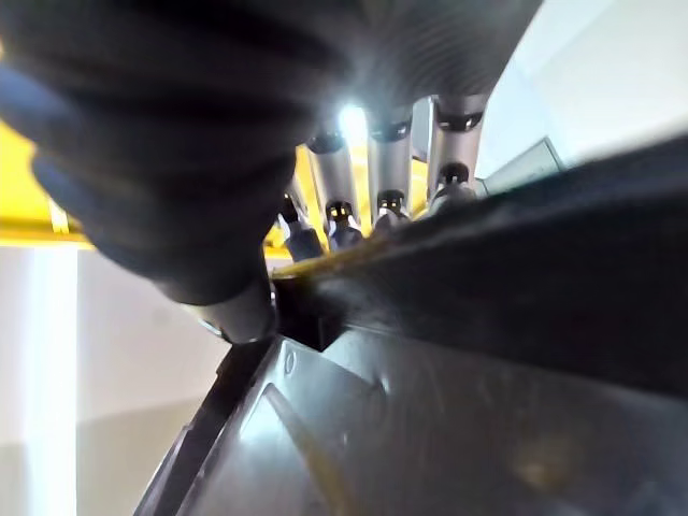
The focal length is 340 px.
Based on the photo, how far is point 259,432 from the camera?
124 mm

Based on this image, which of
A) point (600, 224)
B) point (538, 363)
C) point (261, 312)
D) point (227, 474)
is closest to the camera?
point (600, 224)

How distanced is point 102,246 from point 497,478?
94 millimetres

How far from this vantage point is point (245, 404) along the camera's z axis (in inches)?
5.55

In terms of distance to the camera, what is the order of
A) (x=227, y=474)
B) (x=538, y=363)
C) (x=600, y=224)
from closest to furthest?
(x=600, y=224) < (x=538, y=363) < (x=227, y=474)

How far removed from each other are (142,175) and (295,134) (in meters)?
0.032

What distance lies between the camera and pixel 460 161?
103mm

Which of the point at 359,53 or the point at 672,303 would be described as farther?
the point at 359,53

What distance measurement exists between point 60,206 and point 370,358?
79 mm

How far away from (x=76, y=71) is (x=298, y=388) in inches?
3.80

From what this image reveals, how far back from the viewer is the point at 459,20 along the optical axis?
0.225 feet

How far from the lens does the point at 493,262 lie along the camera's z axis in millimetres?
54

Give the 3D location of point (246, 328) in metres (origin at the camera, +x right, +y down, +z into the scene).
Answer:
(-0.023, 0.015, 0.096)

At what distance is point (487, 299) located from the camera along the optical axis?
63 millimetres

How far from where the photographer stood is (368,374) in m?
0.089

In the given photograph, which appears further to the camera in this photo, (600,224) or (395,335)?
(395,335)

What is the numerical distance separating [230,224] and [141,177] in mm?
17

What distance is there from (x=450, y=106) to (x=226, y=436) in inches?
5.65

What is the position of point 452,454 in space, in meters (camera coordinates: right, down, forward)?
(0.025, 0.036, 0.068)

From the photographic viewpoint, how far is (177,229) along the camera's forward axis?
6.7 centimetres

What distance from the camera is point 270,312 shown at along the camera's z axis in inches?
3.84

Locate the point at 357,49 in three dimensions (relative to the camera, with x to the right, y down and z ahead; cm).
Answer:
(0.6, -4.4, 6.6)

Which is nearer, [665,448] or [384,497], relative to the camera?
[665,448]
